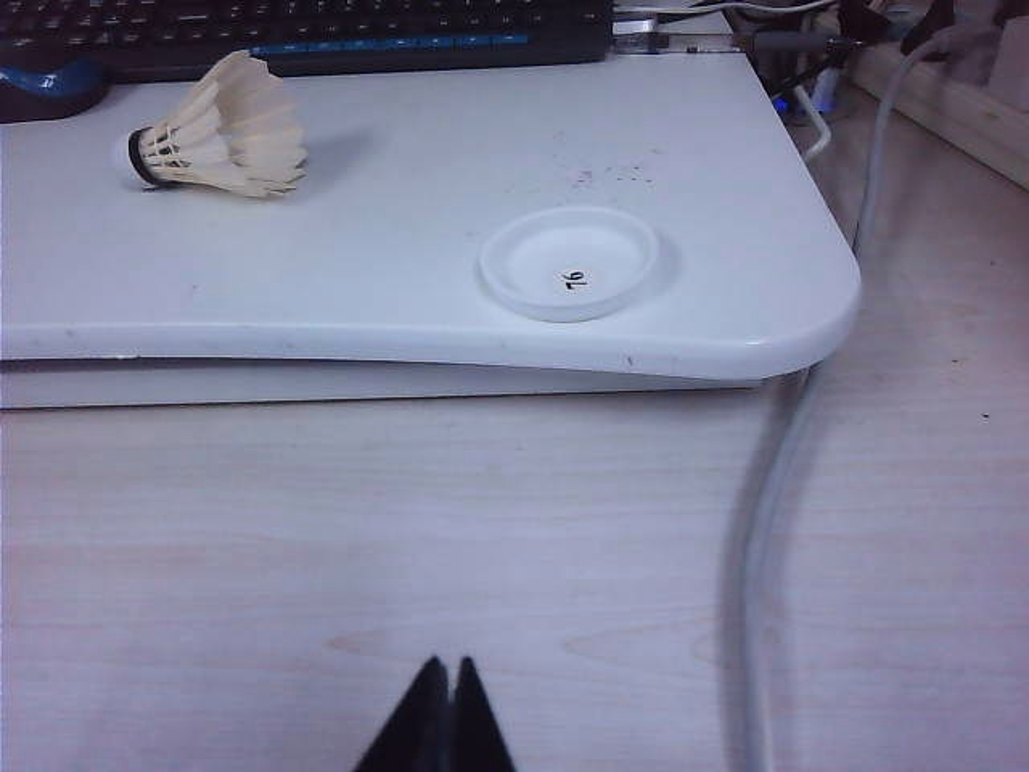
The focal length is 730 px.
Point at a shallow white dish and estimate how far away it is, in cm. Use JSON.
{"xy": [571, 261], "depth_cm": 28.9}
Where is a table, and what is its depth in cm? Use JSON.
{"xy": [402, 346], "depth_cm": 27.1}
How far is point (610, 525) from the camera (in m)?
0.27
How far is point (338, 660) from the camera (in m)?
0.24
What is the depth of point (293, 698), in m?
0.23
